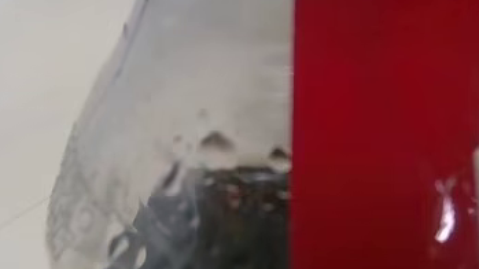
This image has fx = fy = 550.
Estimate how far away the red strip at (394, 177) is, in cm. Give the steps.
Physical size ≈ 2.7 cm
Edges: (293, 170), (473, 183)
Size in pixels = √((473 - 293)² + (183 - 170)²) = 180 px
Distance = focal length · physical size / size in pixels = 550 · 2.7 / 180 = 8.2 cm
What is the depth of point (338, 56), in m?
0.082
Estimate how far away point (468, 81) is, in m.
0.083
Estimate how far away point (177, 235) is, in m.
0.082
